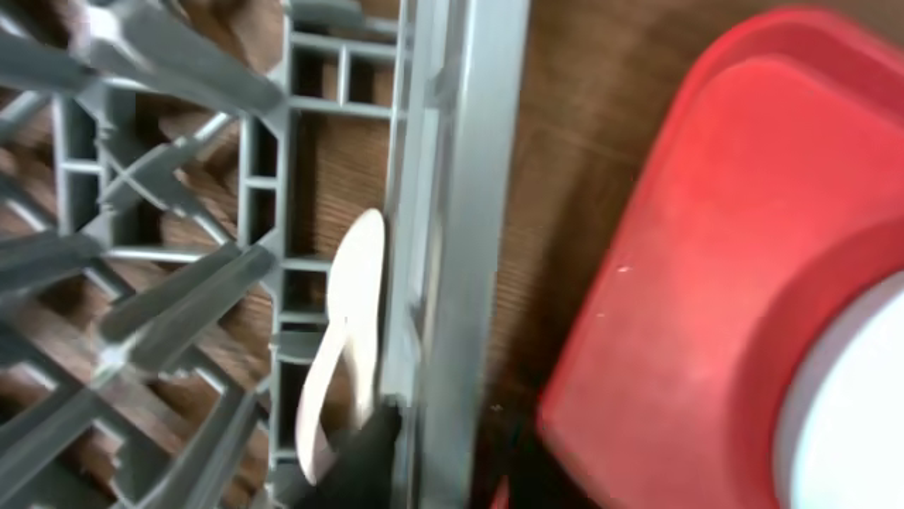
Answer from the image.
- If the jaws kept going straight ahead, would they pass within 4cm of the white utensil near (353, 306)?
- yes
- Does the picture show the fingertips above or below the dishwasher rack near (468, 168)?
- below
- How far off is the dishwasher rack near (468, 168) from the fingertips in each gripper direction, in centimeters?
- right by 0cm / up by 6cm / back by 1cm
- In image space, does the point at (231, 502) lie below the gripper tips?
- yes
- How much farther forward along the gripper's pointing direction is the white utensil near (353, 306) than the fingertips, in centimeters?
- 4cm
